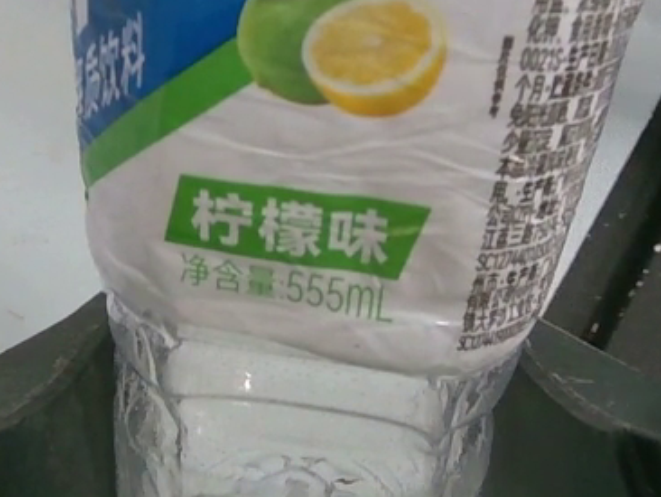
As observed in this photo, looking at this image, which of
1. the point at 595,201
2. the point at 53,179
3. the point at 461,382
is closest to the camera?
the point at 461,382

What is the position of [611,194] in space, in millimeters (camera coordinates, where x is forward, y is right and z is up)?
(416, 165, 32)

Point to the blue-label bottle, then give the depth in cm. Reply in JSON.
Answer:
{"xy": [309, 114], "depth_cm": 7.0}

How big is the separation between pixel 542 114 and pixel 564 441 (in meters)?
0.035

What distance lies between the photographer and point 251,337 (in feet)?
0.278

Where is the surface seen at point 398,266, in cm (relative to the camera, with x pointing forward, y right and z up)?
(7.8, 0.7, -0.2)

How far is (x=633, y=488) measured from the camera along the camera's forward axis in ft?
0.207

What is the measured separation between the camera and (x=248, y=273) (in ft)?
0.263

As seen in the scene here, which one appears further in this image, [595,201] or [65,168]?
[595,201]

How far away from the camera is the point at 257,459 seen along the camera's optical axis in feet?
0.308

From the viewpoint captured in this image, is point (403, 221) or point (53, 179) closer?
point (403, 221)

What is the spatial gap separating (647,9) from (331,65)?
1.459ft

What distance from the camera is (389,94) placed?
0.225 feet

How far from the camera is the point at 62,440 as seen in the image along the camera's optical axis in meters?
0.082

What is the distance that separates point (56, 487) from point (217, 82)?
49mm

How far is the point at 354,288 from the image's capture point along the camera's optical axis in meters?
0.080

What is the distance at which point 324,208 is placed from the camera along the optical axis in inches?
2.96

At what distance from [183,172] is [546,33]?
0.128 ft
